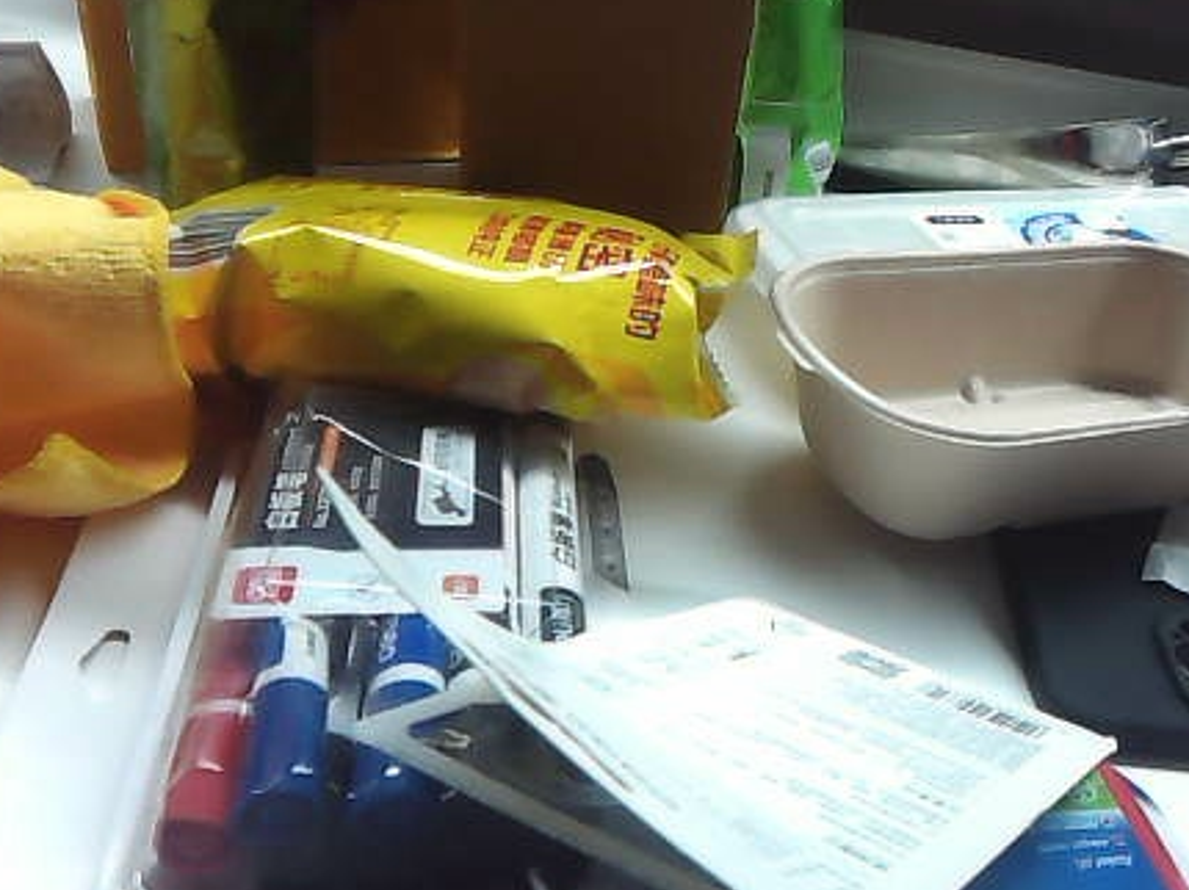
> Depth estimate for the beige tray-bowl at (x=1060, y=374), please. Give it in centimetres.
The depth is 46.4 cm.
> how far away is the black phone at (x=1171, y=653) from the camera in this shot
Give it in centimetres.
The black phone at (x=1171, y=653) sits about 34.3 cm away.
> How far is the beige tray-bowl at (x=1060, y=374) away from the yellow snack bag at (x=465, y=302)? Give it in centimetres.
The distance is about 22.9 cm.
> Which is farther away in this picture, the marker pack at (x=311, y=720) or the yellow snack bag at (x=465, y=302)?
The yellow snack bag is further.
